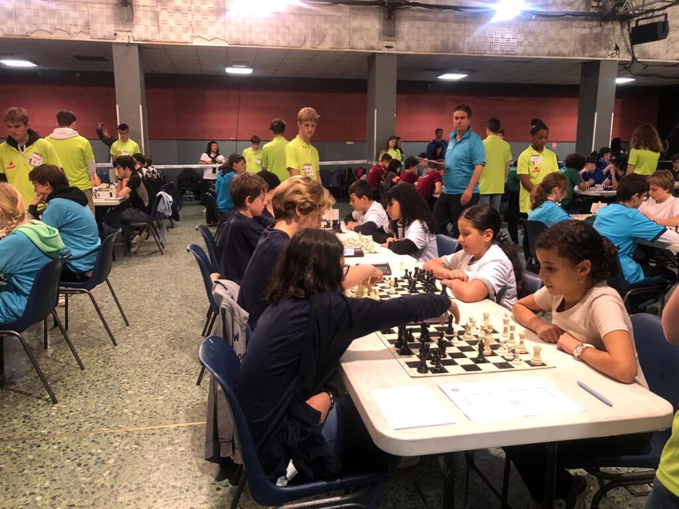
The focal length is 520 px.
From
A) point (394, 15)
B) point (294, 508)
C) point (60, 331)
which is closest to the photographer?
point (294, 508)

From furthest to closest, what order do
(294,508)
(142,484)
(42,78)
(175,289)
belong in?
1. (42,78)
2. (175,289)
3. (142,484)
4. (294,508)

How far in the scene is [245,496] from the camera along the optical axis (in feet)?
6.99

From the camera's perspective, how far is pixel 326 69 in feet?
38.2

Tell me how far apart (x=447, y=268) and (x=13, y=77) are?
12748mm

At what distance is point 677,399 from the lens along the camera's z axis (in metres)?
1.64

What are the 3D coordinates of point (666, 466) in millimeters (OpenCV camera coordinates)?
(640, 415, 1021)

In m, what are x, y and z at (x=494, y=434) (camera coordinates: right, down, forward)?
(0.37, 0.43, 1.24)

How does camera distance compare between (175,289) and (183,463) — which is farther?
(175,289)

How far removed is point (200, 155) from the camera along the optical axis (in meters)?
13.2

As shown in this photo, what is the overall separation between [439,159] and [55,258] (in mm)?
9694

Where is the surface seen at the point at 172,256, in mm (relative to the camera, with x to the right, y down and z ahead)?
(-2108, 29, 6605)

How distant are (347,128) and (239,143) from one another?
2828 mm

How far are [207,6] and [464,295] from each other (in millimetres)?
7401

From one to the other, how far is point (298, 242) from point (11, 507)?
1.61 metres

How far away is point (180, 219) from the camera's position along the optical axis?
9883mm

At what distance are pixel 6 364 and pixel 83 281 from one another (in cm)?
75

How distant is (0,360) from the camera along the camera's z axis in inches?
129

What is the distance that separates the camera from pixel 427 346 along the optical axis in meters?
1.70

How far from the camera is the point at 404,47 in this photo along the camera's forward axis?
8.66 metres

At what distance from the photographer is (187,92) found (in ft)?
42.0

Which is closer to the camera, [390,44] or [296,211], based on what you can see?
[296,211]

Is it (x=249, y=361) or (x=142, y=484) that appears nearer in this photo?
(x=249, y=361)
